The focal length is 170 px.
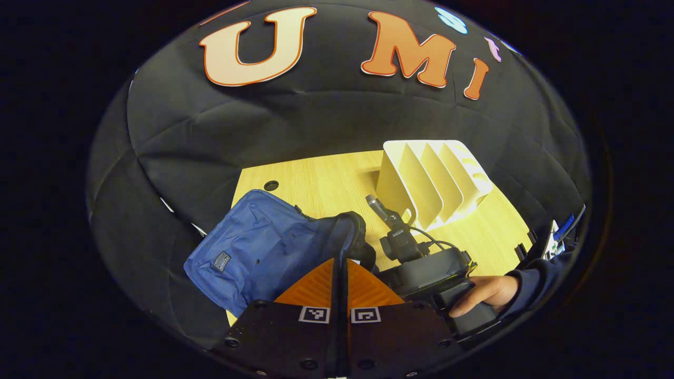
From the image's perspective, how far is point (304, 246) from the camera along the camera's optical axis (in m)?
0.345

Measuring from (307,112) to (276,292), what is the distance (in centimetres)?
56.4

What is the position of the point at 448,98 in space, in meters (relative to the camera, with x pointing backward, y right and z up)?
(-0.469, 0.466, 0.457)

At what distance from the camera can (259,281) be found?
268 mm

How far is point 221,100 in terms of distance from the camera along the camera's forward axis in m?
0.341

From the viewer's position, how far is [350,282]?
0.102 meters

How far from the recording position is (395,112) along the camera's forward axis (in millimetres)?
531

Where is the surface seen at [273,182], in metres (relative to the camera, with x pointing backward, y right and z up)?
(-0.610, -0.245, 0.054)

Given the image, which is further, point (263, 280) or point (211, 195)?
point (211, 195)

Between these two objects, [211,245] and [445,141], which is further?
[445,141]

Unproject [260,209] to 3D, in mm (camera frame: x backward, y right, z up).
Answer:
(-368, -180, -40)

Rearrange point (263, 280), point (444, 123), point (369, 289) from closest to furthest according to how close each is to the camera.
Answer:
1. point (369, 289)
2. point (263, 280)
3. point (444, 123)

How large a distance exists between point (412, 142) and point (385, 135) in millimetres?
203

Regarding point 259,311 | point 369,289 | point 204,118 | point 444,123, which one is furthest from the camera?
point 444,123

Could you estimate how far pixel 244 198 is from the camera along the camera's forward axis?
1.254ft

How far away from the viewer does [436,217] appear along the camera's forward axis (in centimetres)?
38.8

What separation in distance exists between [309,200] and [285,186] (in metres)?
0.126

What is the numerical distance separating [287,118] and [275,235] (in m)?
0.412

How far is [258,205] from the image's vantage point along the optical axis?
1.222ft

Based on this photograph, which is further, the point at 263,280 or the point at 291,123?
the point at 291,123

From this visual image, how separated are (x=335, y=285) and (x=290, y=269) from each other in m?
0.248

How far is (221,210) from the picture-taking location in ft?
2.255

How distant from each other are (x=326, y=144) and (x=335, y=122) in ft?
0.383
